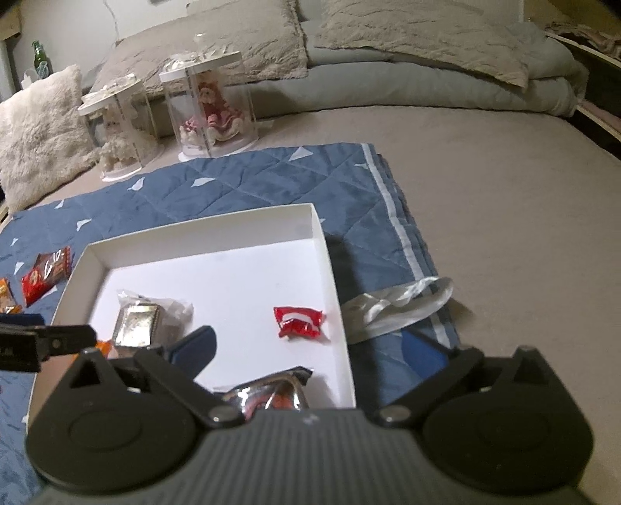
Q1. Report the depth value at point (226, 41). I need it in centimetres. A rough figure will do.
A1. 58

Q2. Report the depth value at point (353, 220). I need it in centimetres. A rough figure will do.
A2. 36

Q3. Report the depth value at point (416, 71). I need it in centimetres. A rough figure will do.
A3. 64

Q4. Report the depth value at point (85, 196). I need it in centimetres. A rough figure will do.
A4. 49

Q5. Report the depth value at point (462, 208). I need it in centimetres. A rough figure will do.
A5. 38

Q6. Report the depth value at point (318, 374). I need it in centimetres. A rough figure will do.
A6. 23

